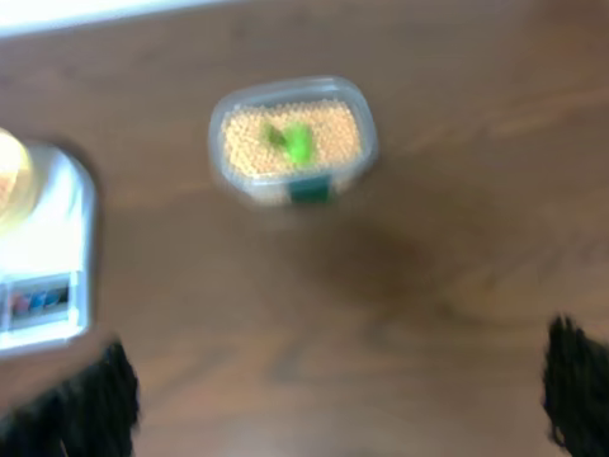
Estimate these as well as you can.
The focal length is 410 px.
the white scale at (6, 284) ahead of fingertips along the gripper's pointing direction (cm):
26.3
L/R of the white scale at (6, 284) w.r.t. gripper:
left
